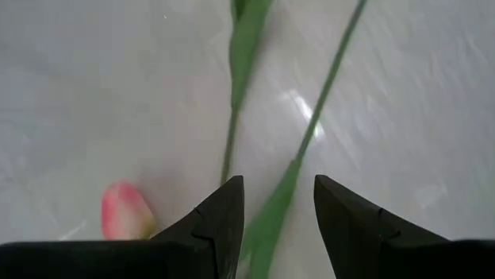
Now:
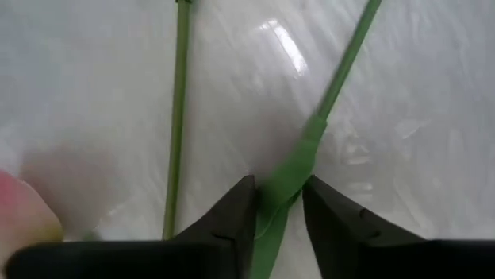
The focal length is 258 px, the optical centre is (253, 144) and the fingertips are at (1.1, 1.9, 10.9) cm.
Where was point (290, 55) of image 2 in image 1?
[305, 117]
